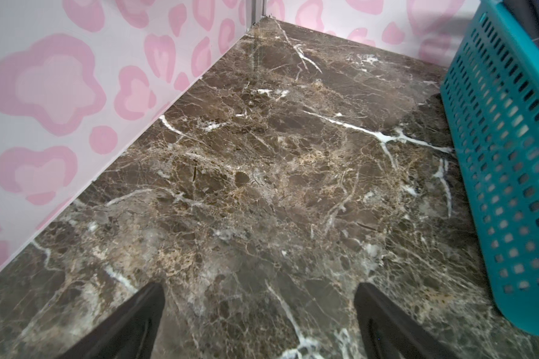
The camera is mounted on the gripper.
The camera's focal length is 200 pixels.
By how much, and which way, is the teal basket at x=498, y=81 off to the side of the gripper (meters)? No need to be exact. Right 0.21 meters
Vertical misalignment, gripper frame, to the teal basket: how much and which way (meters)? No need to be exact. Up 0.08 meters
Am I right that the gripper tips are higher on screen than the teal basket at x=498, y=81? No
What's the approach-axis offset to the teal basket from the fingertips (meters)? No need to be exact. 0.13 meters
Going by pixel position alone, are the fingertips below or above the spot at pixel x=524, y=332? Above
